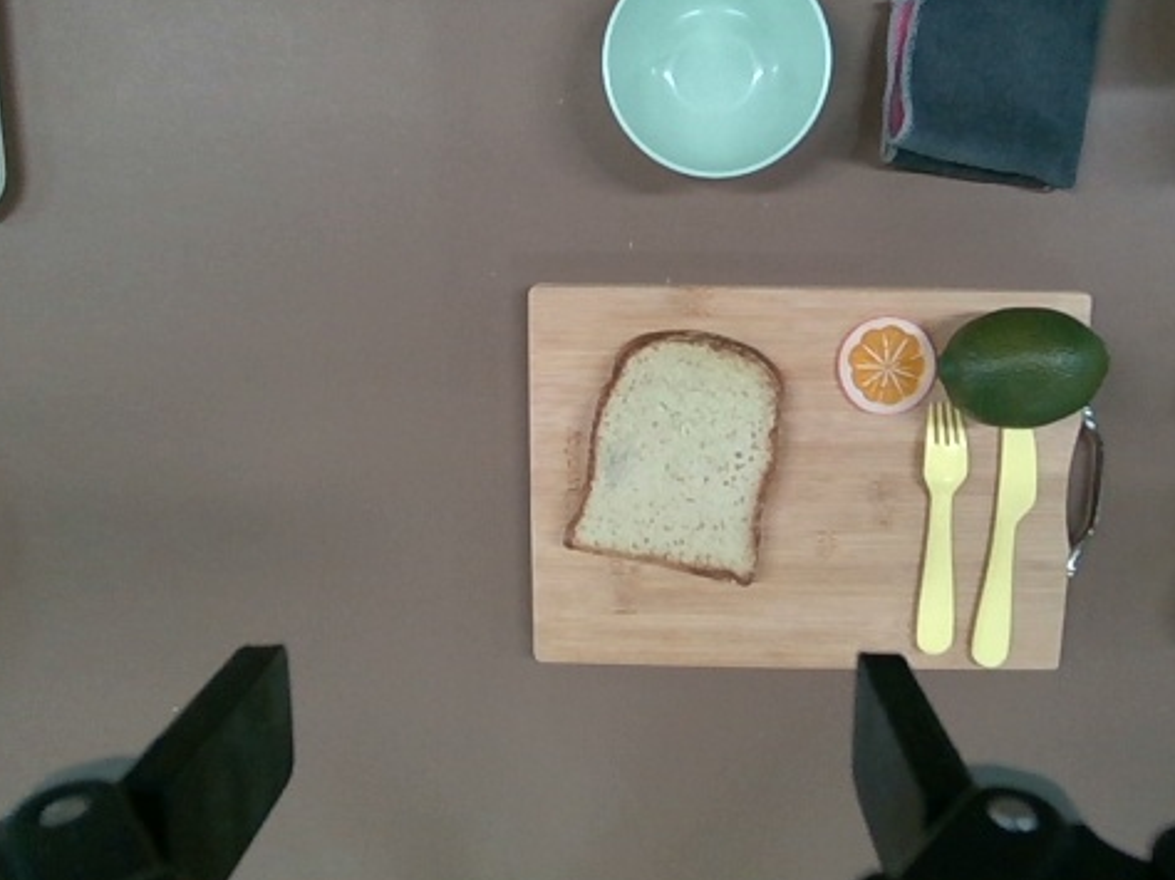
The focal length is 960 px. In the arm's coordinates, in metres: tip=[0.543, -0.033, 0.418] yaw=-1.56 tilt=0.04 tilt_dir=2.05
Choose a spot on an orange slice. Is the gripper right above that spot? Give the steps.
Orange slice: pixel (883, 358)
Spot straight below the gripper: (647, 332)
Error right in the image ≈ 0.140 m
Error up in the image ≈ -0.017 m
Image right, in the arm's axes = (cos(yaw), sin(yaw)) = (cos(-1.56), sin(-1.56)) = (0.011, -1.000)
Image up, in the arm's axes = (-sin(yaw), cos(yaw)) = (1.000, 0.011)
Move = error right · image right + error up · image up = 0.140 · (0.011, -1.000) + (-0.017) · (1.000, 0.011) = (-0.015, -0.140) m
Goal = tip + move = (0.543, -0.033) + (-0.015, -0.140) = (0.528, -0.173) m
Distance to move = √((-0.015)² + (-0.140)²) = 0.141 m
Lined up (within 0.02 m)? 0.141 ≥ 0.02, so no
